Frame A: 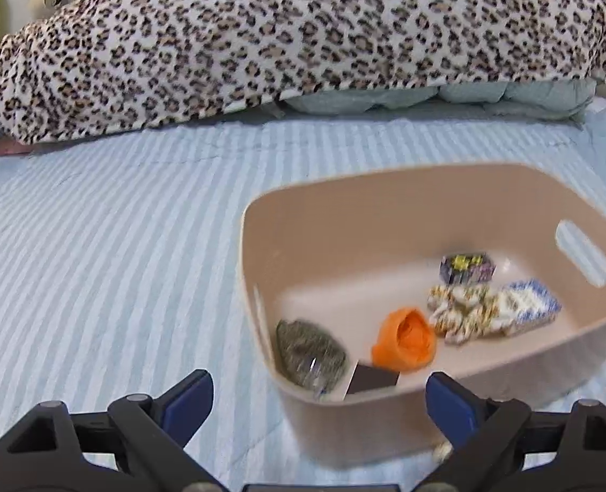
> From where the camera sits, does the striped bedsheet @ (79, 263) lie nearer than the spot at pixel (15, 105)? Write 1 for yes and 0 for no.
1
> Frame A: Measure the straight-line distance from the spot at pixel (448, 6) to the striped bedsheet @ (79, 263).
66.5 cm
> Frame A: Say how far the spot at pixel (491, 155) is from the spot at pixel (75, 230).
61.3 cm
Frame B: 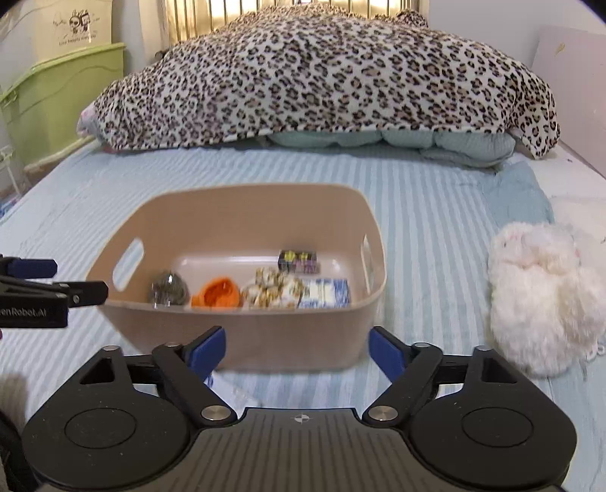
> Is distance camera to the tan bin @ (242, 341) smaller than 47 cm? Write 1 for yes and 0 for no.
1
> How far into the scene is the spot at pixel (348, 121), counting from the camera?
59.3 cm
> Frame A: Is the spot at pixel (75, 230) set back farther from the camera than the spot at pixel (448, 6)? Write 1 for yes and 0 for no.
0
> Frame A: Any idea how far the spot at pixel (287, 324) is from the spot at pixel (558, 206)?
27.2 cm
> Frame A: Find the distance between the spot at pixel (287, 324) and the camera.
32.4 cm
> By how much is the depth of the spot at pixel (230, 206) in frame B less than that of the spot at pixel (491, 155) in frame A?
21.6 cm
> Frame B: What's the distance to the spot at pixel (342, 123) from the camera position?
59.8 cm
